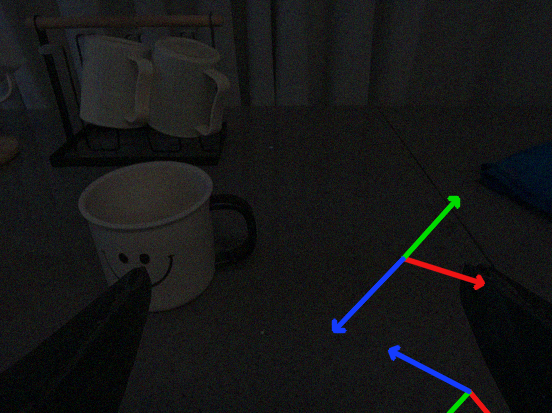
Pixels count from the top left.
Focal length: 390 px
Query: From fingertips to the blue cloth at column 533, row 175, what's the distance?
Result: About 17.3 inches straight-line.
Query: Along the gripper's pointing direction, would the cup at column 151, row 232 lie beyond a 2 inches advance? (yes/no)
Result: Yes
